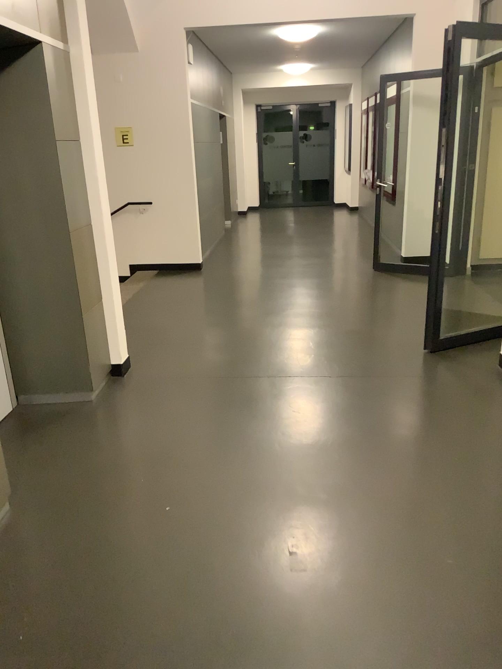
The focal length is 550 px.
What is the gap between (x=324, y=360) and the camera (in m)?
4.03

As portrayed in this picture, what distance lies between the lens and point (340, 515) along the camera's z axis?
7.79ft

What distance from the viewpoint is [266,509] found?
7.96 ft

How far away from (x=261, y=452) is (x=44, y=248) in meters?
1.72

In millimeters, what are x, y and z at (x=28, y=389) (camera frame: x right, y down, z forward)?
(-1413, 398, 3543)

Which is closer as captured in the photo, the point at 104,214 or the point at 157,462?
the point at 157,462

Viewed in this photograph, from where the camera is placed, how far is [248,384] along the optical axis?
370cm

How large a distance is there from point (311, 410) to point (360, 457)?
572 millimetres

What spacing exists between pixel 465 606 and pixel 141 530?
1.28 meters

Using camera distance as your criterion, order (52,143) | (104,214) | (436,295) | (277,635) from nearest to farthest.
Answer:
1. (277,635)
2. (52,143)
3. (104,214)
4. (436,295)

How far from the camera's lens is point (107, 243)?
3719 millimetres

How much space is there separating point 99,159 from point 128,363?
1452mm

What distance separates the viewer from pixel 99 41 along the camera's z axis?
12.8 feet

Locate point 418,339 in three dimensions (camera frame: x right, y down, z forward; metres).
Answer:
(1.32, 0.10, 4.34)

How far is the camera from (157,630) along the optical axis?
72.5 inches

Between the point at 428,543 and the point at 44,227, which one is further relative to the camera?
the point at 44,227

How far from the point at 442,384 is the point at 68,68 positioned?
2.95m

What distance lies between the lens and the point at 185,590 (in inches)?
78.8

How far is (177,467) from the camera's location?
278cm

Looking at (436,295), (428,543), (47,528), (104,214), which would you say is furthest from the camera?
(436,295)

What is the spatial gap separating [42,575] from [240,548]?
0.76 m

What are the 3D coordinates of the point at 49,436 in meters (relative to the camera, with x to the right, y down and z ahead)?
(-1.14, 0.62, 3.14)

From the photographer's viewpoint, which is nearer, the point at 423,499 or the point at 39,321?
the point at 423,499
